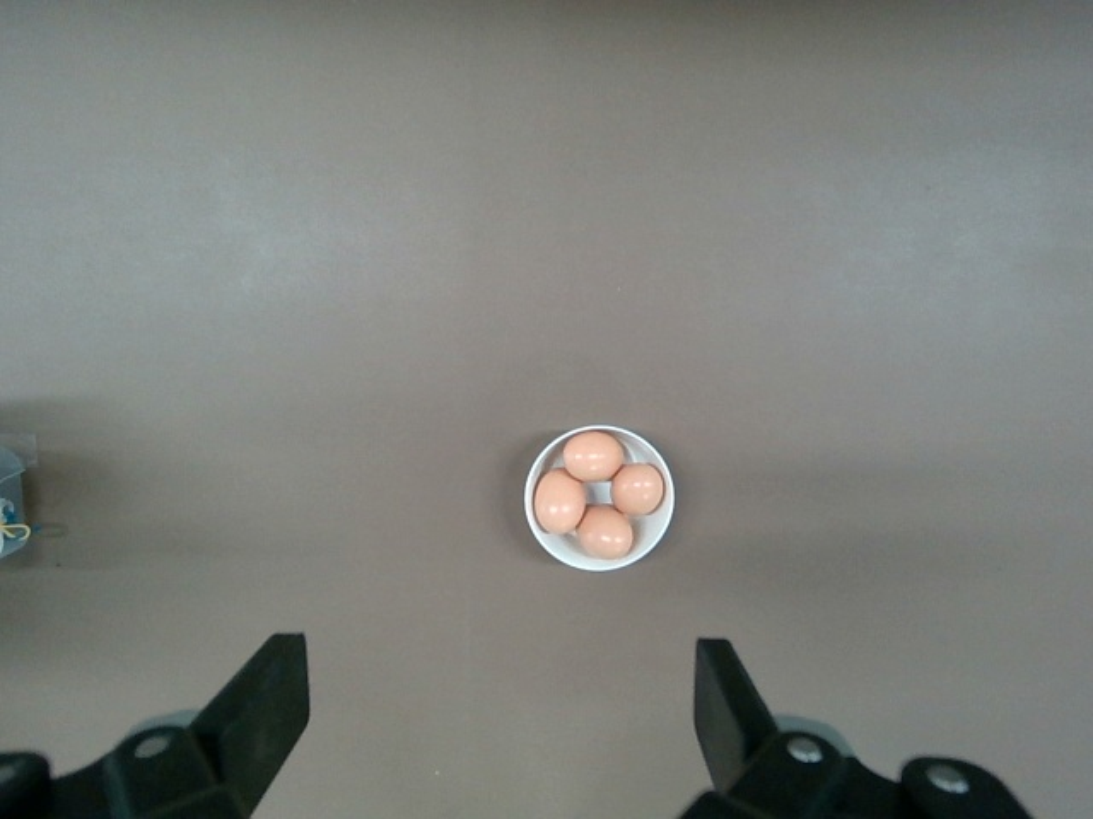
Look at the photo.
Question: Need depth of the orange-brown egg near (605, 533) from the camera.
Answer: 0.538 metres

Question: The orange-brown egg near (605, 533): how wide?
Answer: 0.045 metres

